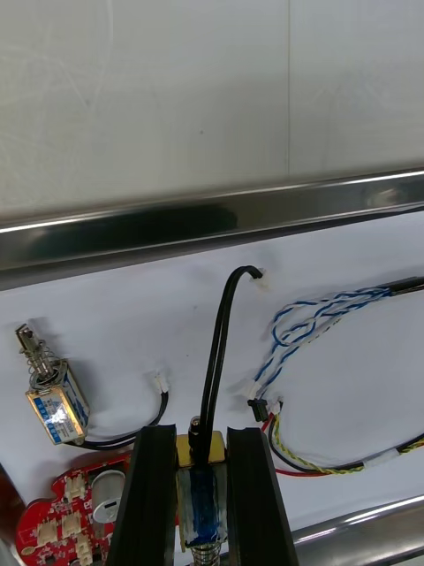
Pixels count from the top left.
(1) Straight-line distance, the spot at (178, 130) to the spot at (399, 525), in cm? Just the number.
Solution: 29.1
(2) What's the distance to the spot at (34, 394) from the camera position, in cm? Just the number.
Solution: 12.6
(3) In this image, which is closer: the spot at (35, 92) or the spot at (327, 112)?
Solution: spot at (35, 92)
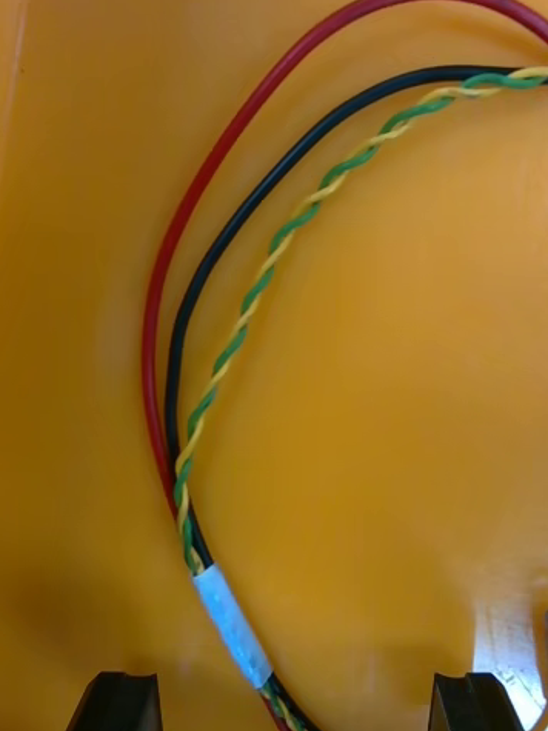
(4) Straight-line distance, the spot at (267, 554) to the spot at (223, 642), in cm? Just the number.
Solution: 1.9
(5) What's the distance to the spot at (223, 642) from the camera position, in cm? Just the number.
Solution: 10.2
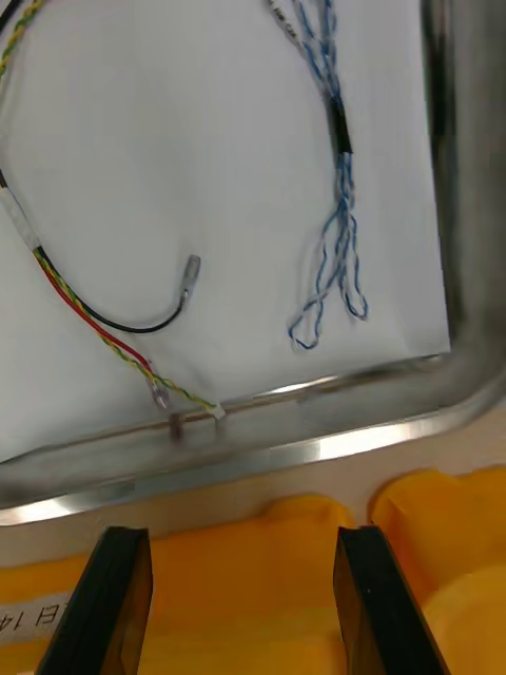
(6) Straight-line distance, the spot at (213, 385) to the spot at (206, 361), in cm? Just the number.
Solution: 1.2
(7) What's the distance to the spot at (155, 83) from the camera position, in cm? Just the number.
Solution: 14.7
